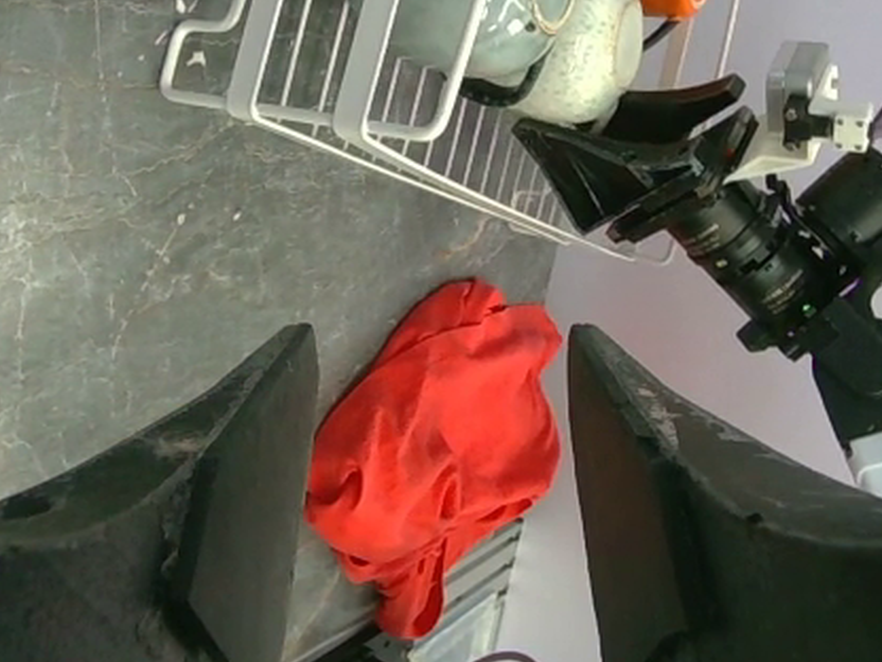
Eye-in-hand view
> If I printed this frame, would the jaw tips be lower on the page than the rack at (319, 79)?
yes
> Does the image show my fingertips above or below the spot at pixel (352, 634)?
above
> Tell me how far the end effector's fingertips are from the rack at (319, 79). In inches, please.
12.6 in
